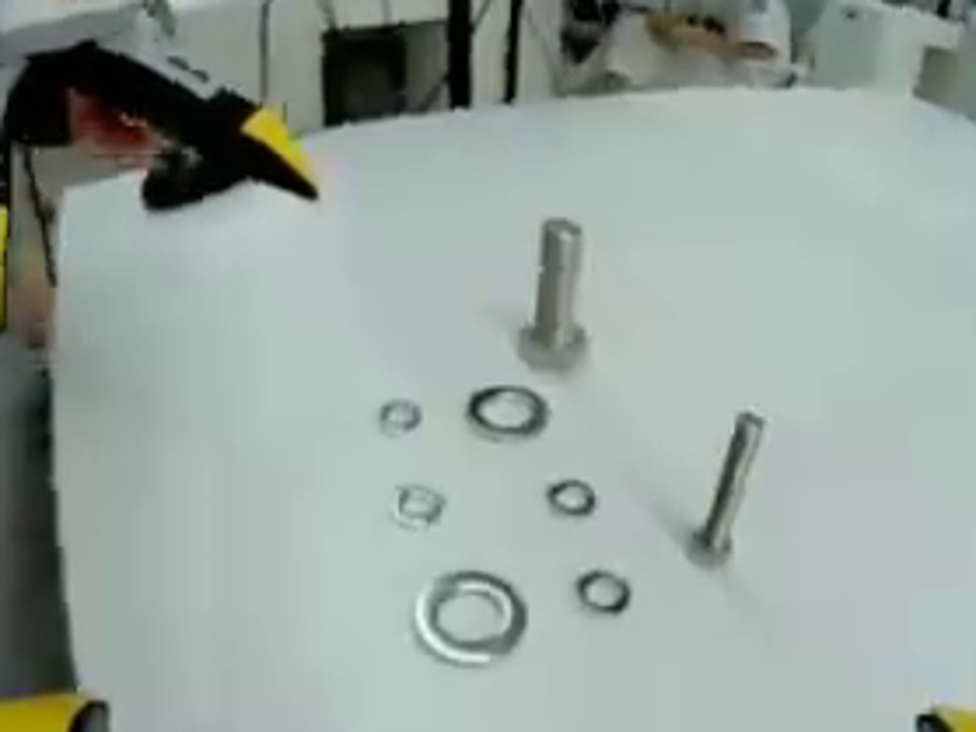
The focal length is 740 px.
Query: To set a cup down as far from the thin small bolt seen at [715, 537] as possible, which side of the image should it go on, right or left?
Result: left
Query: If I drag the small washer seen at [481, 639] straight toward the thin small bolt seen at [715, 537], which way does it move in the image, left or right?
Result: right
